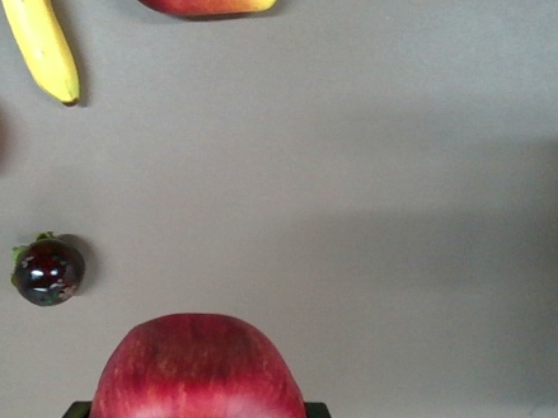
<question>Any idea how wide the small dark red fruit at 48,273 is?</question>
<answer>6.1 cm</answer>
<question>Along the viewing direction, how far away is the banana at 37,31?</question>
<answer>37.0 cm</answer>
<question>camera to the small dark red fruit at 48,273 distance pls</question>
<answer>42.0 cm</answer>
